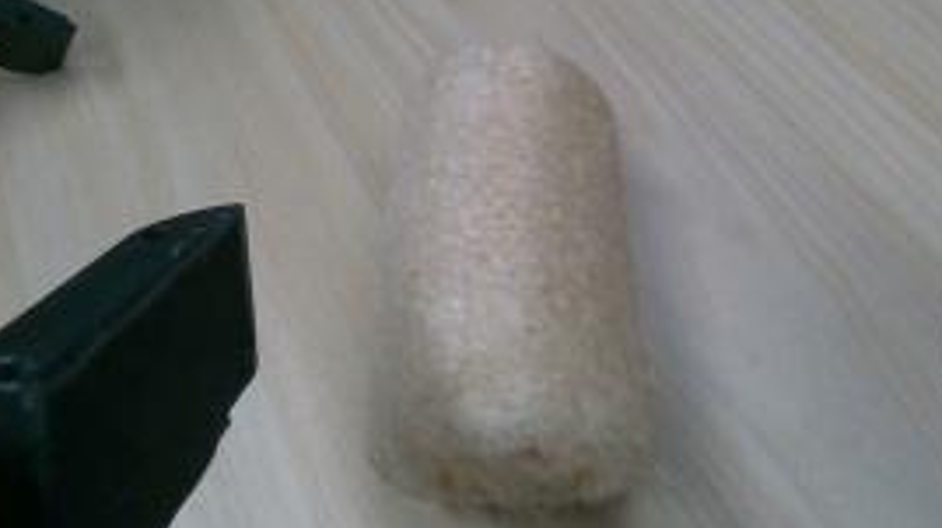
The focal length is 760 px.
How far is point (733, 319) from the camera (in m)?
0.166
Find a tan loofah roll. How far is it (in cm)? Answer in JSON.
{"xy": [509, 428], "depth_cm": 10.9}
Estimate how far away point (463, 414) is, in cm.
11.0
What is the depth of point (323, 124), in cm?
20.6
